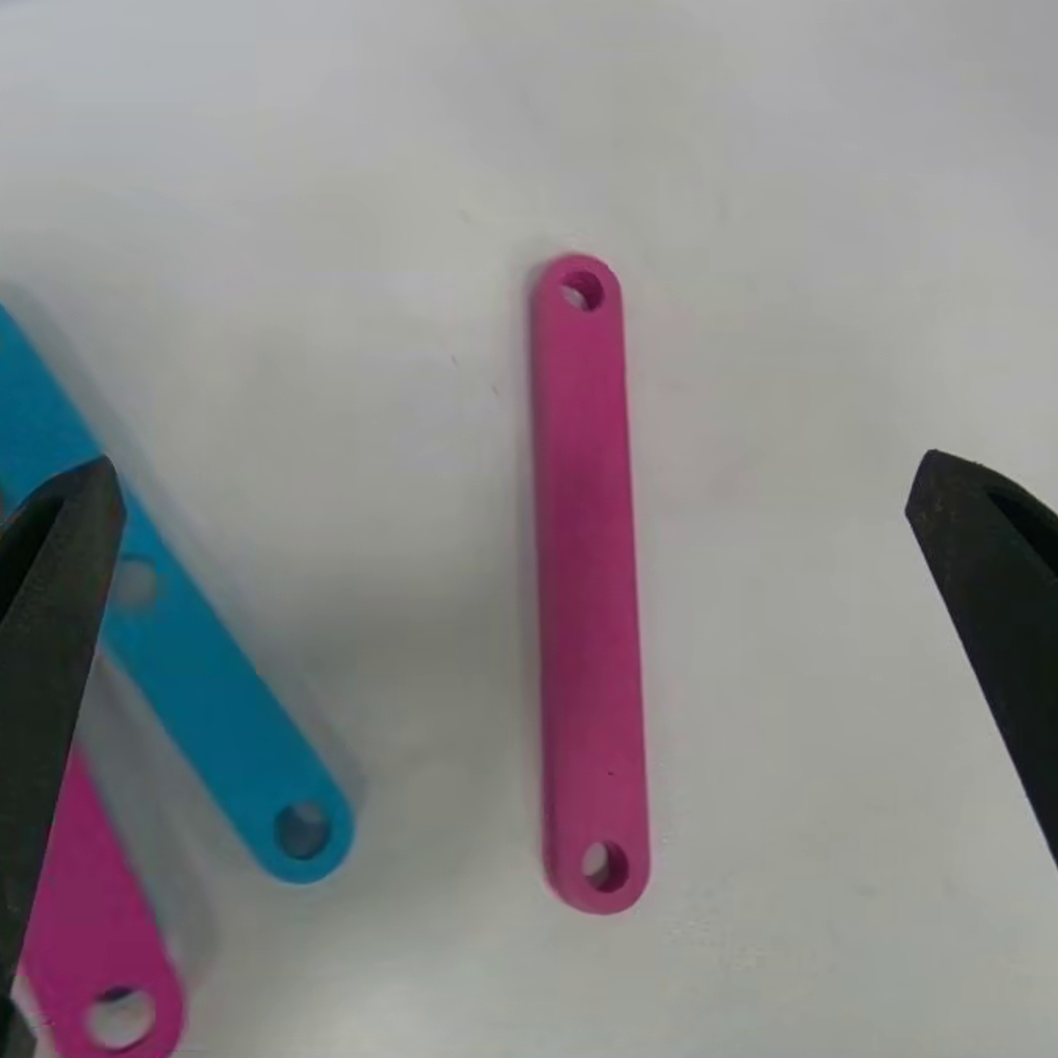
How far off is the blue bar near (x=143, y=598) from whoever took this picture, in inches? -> It's 7 inches away.
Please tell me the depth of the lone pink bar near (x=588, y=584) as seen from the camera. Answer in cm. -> Its depth is about 19 centimeters.
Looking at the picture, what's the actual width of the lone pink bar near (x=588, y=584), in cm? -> It's about 2 centimeters across.
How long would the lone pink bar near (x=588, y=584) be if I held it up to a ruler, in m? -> It measures roughly 0.13 meters.
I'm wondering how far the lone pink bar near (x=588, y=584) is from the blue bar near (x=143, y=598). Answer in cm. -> Looks like 8 centimeters.
